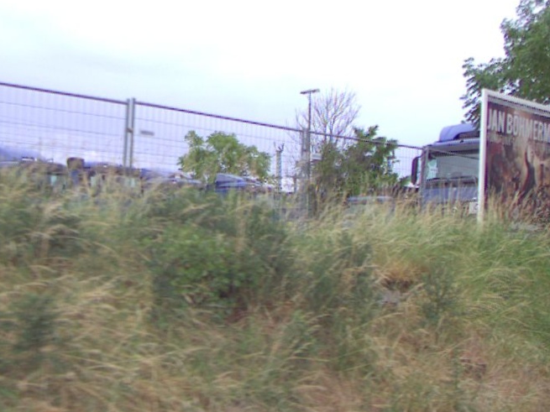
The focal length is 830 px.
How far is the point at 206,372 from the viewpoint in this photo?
6859mm

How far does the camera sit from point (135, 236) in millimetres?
8946

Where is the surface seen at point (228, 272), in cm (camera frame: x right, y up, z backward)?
(-46, -63, -825)

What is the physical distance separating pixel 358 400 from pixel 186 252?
224cm

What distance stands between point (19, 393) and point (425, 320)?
5.49 metres

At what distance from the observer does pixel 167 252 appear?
776 cm

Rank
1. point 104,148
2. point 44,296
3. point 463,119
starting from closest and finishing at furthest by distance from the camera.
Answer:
point 44,296
point 104,148
point 463,119

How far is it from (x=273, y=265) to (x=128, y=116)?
2618mm

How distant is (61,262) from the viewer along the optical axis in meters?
8.39

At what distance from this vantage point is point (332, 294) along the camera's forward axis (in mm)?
8633

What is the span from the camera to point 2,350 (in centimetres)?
553

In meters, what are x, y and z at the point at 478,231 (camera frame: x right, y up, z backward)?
(3.32, -0.45, -15.04)

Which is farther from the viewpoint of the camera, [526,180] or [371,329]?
[526,180]

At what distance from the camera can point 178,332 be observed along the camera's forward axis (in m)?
7.26

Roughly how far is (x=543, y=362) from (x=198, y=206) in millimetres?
4947

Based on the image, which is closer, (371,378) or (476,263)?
(371,378)

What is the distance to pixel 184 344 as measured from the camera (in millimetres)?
7138

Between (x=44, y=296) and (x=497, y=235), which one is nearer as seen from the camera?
(x=44, y=296)

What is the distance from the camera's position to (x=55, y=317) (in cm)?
601

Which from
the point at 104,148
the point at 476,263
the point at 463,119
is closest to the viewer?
the point at 104,148

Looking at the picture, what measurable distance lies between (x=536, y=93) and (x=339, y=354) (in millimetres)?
14162

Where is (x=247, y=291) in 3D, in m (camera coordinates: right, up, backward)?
(-0.30, -0.87, -8.84)

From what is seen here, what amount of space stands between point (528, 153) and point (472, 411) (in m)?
10.0
